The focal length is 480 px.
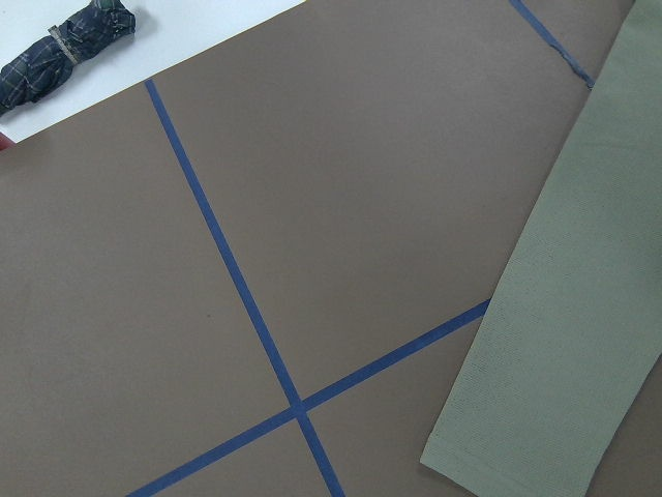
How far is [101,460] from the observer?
414 mm

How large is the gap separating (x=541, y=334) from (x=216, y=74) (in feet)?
1.395

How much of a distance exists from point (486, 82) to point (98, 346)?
461mm

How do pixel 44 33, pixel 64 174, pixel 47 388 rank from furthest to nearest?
pixel 44 33, pixel 64 174, pixel 47 388

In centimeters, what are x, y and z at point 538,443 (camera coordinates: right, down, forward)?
(16.5, 15.4, 38.3)

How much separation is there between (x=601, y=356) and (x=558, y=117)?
0.761ft

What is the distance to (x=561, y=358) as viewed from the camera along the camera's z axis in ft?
1.320

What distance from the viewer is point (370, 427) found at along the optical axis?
0.401 m

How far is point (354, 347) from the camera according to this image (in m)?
0.423

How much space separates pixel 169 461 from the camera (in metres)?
0.408

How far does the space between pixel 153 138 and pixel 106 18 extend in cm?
27.6

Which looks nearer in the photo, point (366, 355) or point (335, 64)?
point (366, 355)

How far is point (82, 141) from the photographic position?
0.523m

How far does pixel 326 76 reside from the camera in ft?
1.699

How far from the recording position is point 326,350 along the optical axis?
1.394ft

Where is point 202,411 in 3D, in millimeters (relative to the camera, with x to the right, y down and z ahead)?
(-113, 139, 419)

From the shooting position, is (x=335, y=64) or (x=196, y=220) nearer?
(x=196, y=220)

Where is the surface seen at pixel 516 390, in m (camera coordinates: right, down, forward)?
(0.153, 0.115, 0.398)

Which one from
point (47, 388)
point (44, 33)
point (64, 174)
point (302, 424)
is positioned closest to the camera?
point (302, 424)

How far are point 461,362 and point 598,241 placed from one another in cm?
16.6

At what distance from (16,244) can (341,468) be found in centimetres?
39.1

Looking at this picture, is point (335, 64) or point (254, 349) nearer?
point (254, 349)

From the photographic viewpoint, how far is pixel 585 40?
49.9 cm
